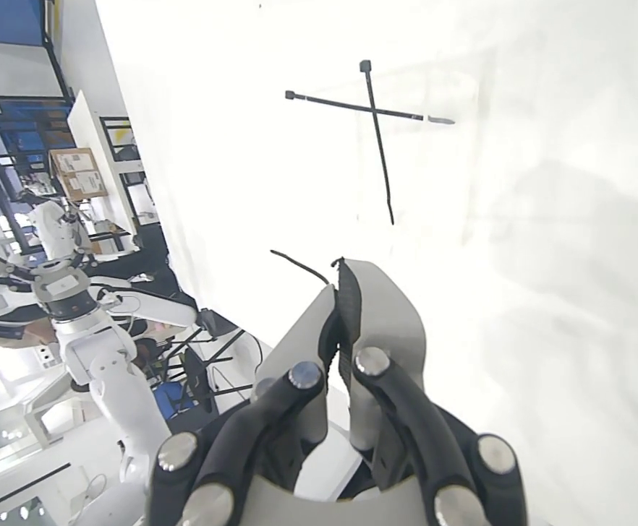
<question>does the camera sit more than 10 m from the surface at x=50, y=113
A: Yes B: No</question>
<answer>B: No</answer>
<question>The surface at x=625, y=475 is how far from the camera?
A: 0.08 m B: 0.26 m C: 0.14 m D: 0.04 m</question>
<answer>C: 0.14 m</answer>
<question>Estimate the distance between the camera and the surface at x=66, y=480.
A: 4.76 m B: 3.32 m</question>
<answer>A: 4.76 m</answer>
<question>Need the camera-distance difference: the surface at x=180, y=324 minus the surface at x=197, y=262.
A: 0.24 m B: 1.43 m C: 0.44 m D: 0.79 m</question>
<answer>B: 1.43 m</answer>
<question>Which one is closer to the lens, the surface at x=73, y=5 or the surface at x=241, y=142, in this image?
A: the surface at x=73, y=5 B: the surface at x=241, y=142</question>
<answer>B: the surface at x=241, y=142</answer>
